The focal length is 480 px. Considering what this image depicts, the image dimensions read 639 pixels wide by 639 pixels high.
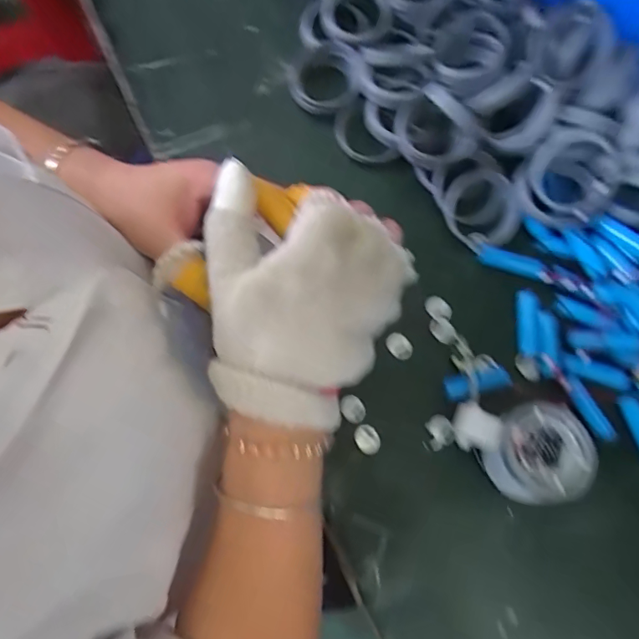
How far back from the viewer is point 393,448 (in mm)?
361

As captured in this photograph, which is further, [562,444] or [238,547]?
[562,444]

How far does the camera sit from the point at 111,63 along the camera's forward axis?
0.433 m

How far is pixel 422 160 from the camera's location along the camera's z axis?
1.282ft

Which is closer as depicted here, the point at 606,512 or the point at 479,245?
the point at 606,512

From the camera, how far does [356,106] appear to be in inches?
16.28

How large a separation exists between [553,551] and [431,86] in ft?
1.185

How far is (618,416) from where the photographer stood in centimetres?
36.3

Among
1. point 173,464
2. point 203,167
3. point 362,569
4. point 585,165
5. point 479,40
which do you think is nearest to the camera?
point 173,464

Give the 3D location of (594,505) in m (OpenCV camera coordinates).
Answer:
(0.196, 0.132, 0.341)

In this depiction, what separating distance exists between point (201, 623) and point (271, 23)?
495 millimetres

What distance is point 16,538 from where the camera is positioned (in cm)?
15.7

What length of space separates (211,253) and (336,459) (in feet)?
0.618

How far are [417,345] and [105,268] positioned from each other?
0.234 metres

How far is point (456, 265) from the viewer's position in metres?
0.396

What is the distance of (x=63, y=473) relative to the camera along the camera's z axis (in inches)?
7.02

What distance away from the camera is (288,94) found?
429 mm

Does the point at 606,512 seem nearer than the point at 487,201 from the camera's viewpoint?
Yes

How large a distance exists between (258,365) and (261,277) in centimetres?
4.4

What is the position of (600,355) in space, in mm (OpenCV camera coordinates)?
(219, 28, 373)

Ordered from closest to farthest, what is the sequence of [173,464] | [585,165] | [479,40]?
[173,464]
[585,165]
[479,40]

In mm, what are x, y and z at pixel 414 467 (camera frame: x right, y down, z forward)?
(71, 111, 358)

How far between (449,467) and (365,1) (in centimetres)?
41.0
